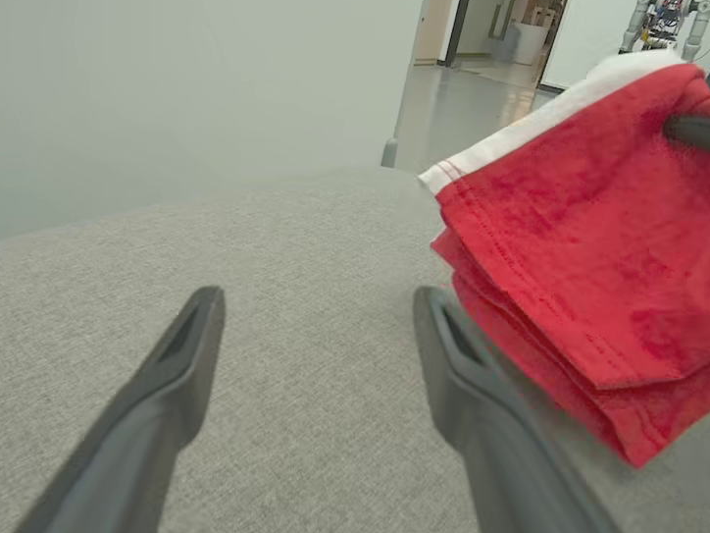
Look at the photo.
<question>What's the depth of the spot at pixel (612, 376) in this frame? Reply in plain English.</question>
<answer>I'd estimate 212 millimetres.</answer>
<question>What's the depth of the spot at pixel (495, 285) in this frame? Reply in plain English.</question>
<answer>I'd estimate 242 millimetres.</answer>
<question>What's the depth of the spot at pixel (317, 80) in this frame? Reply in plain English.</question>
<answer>I'd estimate 905 millimetres.</answer>
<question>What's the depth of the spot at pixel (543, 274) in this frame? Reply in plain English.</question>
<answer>I'd estimate 247 millimetres.</answer>
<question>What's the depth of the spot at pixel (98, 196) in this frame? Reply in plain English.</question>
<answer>I'd estimate 658 millimetres.</answer>
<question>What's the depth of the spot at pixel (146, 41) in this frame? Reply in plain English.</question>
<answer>I'd estimate 621 millimetres.</answer>
